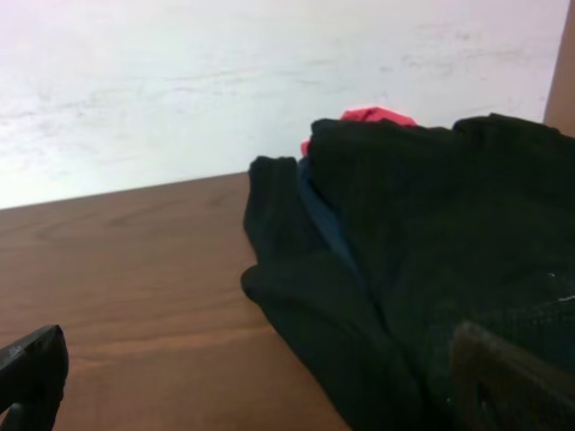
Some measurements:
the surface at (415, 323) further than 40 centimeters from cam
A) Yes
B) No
B
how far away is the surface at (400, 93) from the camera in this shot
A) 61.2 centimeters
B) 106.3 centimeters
A
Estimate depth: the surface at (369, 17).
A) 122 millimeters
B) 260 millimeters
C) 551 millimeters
C
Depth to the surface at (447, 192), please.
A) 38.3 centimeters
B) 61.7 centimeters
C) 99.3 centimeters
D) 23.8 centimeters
A
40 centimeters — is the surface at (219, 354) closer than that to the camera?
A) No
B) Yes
B
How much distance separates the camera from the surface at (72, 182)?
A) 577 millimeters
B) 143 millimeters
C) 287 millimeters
A
